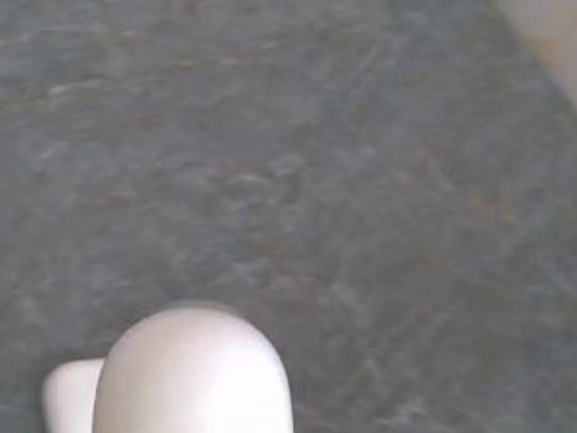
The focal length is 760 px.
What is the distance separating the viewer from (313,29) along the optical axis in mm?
545

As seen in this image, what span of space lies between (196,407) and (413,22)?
0.588m

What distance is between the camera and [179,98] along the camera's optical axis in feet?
1.419

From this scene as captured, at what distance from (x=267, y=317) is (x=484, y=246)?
0.187m

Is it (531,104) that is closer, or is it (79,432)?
(79,432)

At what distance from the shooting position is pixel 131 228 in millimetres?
362

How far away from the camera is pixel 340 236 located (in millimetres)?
436

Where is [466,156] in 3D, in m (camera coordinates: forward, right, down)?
(0.552, 0.123, -0.042)

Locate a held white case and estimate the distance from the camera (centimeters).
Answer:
(192,410), 7.1 centimeters

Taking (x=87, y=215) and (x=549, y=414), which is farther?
(x=549, y=414)

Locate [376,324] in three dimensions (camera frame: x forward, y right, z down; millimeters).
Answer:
(412, 46, 58)

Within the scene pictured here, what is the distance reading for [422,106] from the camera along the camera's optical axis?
560 millimetres

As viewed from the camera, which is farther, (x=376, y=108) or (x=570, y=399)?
(x=376, y=108)

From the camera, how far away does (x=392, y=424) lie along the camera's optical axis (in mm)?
378

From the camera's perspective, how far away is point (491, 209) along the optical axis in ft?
1.737

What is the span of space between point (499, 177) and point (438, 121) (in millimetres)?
58

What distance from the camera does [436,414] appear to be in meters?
0.398

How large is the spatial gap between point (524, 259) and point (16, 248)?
1.101ft
